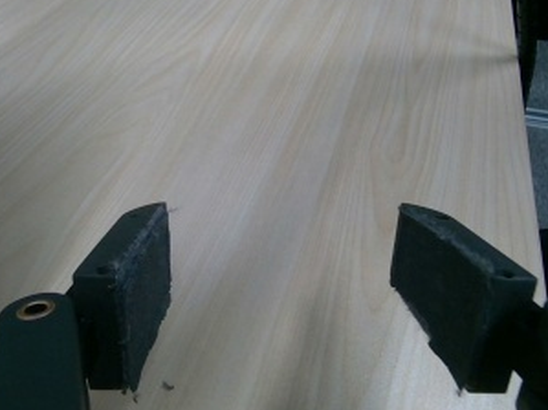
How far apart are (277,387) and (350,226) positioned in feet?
0.285

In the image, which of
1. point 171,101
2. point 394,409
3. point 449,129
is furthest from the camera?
point 171,101

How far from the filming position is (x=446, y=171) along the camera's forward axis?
22.9cm

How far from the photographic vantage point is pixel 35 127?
26.3cm

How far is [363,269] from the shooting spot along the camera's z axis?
0.613ft

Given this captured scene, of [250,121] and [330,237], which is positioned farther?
[250,121]

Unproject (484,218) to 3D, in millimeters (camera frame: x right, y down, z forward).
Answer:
(105, 7, 206)

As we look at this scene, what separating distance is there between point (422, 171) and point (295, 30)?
0.184 meters

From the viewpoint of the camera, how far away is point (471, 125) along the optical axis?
254mm

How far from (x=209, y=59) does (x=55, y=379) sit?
298 mm

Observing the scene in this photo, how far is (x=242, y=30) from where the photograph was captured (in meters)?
0.344

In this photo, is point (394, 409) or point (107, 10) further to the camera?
point (107, 10)

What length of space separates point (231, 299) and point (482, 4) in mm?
349

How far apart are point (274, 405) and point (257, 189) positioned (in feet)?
0.365

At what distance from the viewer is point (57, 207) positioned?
21.5cm

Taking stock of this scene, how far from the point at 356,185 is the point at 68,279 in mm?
156

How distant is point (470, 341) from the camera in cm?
7.8

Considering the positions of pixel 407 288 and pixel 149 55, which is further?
pixel 149 55

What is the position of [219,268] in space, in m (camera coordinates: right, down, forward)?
(-0.026, 0.030, 0.189)

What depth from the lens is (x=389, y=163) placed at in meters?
0.233

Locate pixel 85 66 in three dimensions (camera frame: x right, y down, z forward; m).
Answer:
(-0.154, -0.113, 0.313)

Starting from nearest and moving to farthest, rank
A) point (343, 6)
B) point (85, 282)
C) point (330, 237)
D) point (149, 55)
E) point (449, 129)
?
1. point (85, 282)
2. point (330, 237)
3. point (449, 129)
4. point (149, 55)
5. point (343, 6)

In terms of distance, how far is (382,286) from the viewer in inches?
7.13
